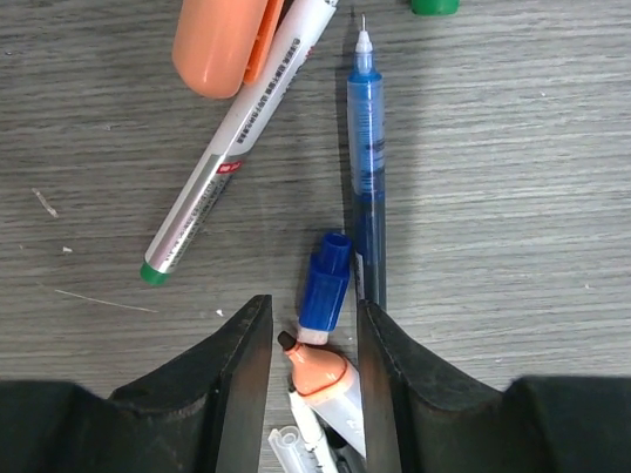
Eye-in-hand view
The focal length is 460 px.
Q: Viewing this image upside down (turned, not mirrored), which side of the orange cap at [231, 7] is the blue cap at [331, 263] on, right or left?
A: Left
Q: Which would a lidar pulse from the camera bounce back from sooner: the blue cap at [331, 263] or the orange cap at [231, 7]?
A: The orange cap
Q: In a Ken Burns effect going from the orange cap at [231, 7] to the blue cap at [331, 263], does the view drift left or right?
A: Right
